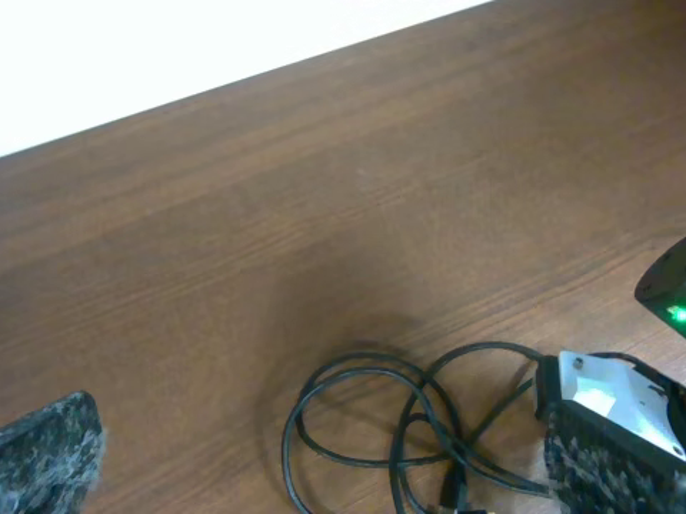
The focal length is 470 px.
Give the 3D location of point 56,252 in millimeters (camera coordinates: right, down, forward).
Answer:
(-292, -5, 463)

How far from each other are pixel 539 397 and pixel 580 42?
57.2 cm

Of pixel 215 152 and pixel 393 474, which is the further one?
pixel 215 152

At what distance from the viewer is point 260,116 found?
562 mm

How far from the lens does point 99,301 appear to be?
1.450 feet

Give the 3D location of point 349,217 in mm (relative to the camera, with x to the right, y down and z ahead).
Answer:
(7, -42, 502)

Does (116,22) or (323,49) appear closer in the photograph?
(116,22)

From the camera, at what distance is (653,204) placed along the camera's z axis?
53.4 centimetres

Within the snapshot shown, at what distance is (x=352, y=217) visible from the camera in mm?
503

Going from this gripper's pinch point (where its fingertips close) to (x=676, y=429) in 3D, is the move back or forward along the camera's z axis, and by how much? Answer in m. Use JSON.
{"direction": "forward", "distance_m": 0.186}

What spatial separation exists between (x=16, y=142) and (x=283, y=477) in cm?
46.5

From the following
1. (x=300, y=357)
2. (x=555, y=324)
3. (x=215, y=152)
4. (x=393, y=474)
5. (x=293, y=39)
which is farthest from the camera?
(x=293, y=39)

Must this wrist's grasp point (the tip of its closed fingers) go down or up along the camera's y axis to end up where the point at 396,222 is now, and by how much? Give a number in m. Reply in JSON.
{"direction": "up", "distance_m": 0.072}

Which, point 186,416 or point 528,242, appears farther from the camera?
point 528,242

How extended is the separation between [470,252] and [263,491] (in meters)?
0.303

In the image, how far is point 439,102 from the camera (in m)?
0.590

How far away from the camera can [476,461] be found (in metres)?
0.396

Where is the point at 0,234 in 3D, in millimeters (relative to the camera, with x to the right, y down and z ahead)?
(-355, -23, 469)

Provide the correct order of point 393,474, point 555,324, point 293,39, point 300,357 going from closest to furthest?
point 393,474 < point 300,357 < point 555,324 < point 293,39

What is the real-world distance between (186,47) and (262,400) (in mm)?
395

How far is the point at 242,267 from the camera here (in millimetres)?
468

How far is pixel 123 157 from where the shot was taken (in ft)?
1.714

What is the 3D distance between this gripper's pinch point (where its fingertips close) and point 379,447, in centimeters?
33.0

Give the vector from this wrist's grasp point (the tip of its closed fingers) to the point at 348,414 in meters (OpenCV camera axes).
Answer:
(0.007, 0.105, 0.312)

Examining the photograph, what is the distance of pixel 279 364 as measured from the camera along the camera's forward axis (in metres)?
0.424

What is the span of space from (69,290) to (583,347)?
1.649ft

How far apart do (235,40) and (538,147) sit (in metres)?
0.384
